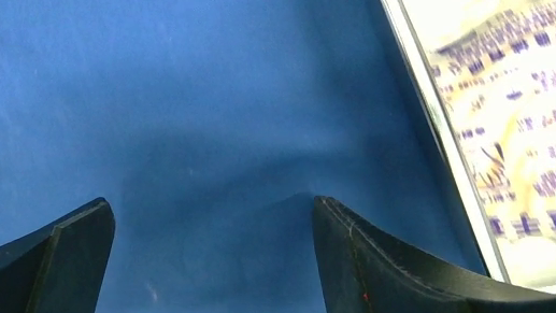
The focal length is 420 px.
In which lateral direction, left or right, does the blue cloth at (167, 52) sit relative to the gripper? left
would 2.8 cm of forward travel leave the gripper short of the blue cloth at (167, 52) yes
